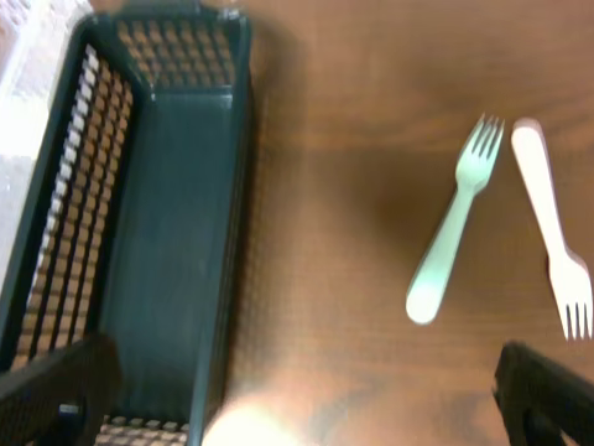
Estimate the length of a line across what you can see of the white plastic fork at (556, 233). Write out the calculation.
Physical size ~ 16.8 cm
Edge pixels: (525, 119), (585, 335)
Size in pixels = sqrt((585 - 525)**2 + (335 - 119)**2) = 224 px
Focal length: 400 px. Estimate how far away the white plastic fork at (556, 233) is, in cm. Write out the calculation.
Distance from the camera = focal length * physical size / size in pixels = 400 * 16.8 / 224 = 30.0 cm
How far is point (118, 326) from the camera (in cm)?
30.6
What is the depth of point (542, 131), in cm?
31.8
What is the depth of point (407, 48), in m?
0.351
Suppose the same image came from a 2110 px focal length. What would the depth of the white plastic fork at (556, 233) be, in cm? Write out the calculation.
Distance from the camera = focal length * physical size / size in pixels = 2110 * 16.8 / 224 = 158.2 cm
